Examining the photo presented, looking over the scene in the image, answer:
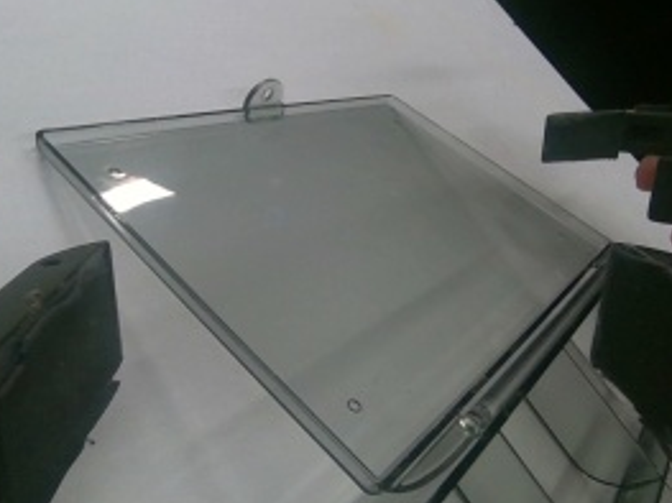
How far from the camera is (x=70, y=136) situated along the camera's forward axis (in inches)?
6.13

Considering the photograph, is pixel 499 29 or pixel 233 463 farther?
pixel 499 29

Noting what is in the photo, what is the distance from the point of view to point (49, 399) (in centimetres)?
6.6

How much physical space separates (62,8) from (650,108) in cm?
27.7

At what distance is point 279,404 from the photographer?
0.483 feet

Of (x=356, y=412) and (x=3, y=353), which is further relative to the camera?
(x=356, y=412)

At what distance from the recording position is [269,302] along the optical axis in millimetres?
165

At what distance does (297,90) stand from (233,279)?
114 mm

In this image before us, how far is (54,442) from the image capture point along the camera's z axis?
2.65 inches

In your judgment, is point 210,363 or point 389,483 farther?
point 210,363

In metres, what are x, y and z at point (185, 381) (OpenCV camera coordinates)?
(-0.037, 0.032, 0.135)

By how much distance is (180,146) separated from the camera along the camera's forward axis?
0.180 m

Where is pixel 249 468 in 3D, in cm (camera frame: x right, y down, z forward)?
(-2.1, 5.3, 13.2)

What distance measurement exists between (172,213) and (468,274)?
0.131 meters

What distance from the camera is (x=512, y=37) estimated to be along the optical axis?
50.2 centimetres

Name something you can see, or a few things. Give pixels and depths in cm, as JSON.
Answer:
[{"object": "lid", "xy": [318, 261], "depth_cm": 18.8}]

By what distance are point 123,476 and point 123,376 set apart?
0.023 meters

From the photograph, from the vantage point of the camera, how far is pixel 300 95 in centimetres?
24.2
